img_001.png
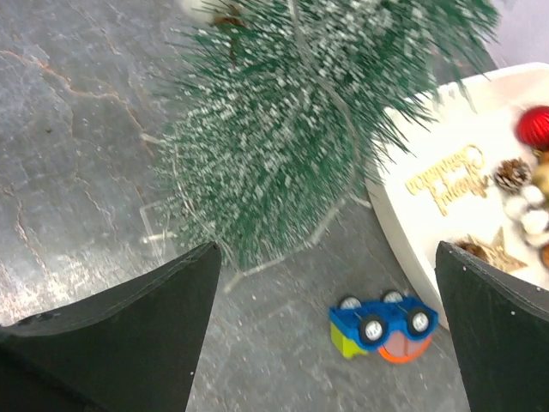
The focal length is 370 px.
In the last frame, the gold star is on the right.
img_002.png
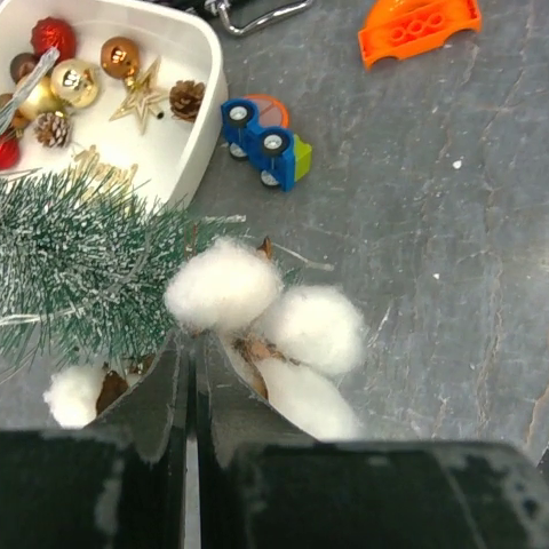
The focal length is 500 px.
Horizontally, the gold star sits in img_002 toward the left.
